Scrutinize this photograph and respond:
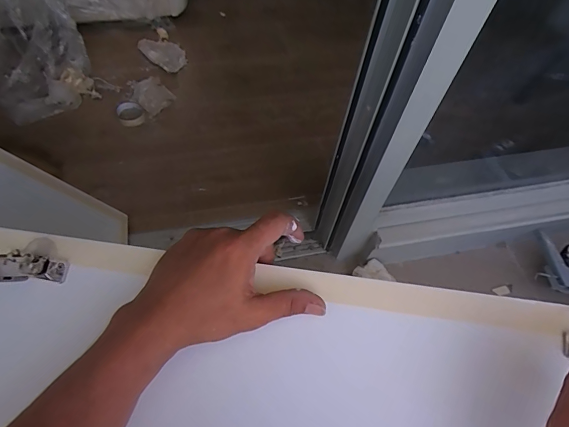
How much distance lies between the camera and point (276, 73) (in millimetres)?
1179

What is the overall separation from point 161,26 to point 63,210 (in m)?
0.769

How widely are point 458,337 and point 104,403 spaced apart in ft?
0.910

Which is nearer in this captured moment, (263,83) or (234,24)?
(263,83)

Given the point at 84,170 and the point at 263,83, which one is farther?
the point at 263,83

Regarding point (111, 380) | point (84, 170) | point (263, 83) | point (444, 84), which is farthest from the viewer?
point (263, 83)

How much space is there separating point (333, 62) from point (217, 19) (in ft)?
1.588

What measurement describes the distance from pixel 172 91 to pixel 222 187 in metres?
0.346

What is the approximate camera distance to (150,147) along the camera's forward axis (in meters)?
1.009

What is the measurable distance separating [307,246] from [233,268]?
2.198ft

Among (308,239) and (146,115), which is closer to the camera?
(308,239)

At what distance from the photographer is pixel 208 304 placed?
270 millimetres

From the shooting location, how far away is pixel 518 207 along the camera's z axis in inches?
33.46

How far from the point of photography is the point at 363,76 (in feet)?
1.739

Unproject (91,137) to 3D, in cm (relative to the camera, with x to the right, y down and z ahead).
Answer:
(-53.5, -21.1, 98.0)

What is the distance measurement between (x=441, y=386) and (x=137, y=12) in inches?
50.21

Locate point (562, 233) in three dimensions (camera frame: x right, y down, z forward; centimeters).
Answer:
(69.1, 5.1, 93.6)

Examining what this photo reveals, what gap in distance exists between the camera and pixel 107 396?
253 millimetres

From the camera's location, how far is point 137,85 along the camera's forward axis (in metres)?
1.034

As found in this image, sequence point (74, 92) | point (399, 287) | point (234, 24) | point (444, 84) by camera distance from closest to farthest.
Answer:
point (399, 287)
point (444, 84)
point (74, 92)
point (234, 24)

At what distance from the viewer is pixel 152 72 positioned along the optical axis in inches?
45.04

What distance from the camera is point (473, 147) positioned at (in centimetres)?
118.4

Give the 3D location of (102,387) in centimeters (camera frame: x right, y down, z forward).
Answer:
(-13.0, 12.4, 25.3)
